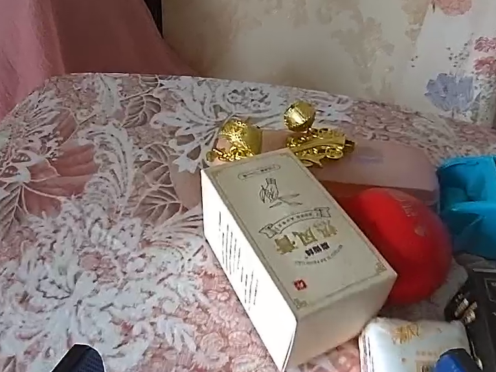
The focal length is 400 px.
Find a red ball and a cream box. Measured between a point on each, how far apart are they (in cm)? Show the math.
Red ball: at (405, 229), depth ≈ 18.5 cm
Cream box: at (307, 277), depth ≈ 15.9 cm
Difference across the image ≈ 5.4 cm
Depth difference = 18.5 - 15.9 = 2.6 cm
Straight-line distance = sqrt(difference across the image^2 + depth difference^2) = sqrt(5.4^2 + 2.6^2) = 6.0 cm
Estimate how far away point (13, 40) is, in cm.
40.0
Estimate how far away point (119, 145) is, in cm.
29.0
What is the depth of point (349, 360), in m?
0.19
